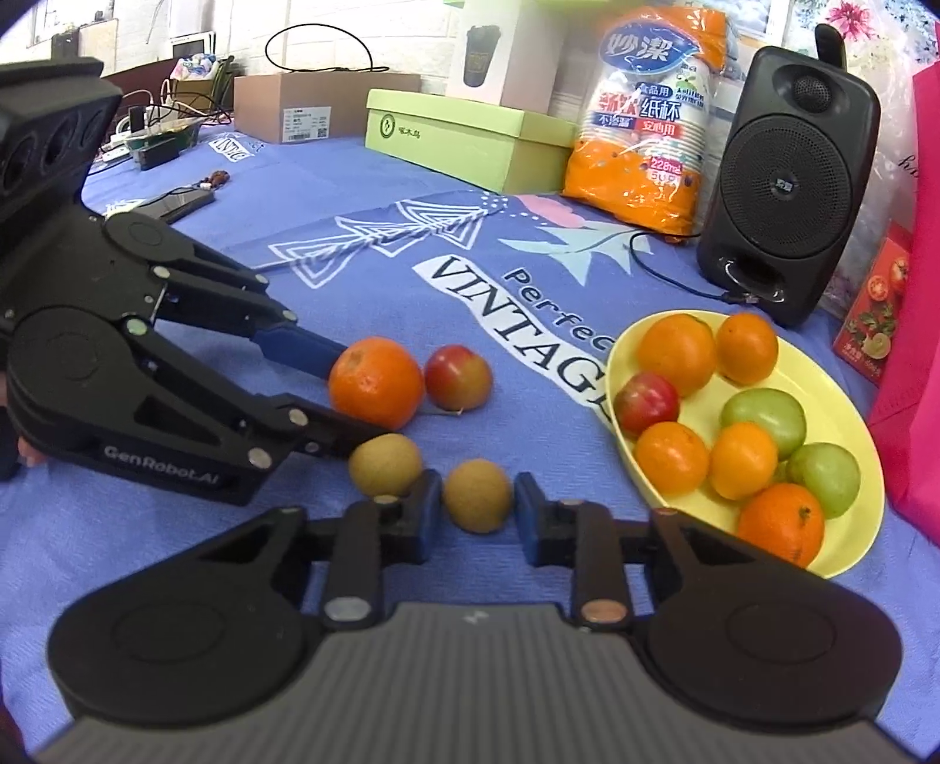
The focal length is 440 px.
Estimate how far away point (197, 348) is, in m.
0.202
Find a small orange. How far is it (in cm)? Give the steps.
Pixel: (376, 383)
Opposite edges: (334, 365), (423, 395)
Size in pixels = sqrt((423 - 334)^2 + (395 - 365)^2) = 94 px
Real size: about 3.9 cm
Distance = focal length * real size / size in pixels = 440 * 3.9 / 94 = 18.3 cm
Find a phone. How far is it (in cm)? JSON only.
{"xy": [168, 208], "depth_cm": 34.1}
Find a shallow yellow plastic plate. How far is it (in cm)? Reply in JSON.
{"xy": [833, 420], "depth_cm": 20.7}
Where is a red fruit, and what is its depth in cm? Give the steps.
Pixel: (458, 378)
Opposite edges: (458, 345), (458, 411)
Size in pixels = 411 - 345 = 66 px
Real size: about 3.0 cm
Distance = focal length * real size / size in pixels = 440 * 3.0 / 66 = 20.0 cm
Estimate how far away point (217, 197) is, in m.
0.385
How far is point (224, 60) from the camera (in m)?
1.164
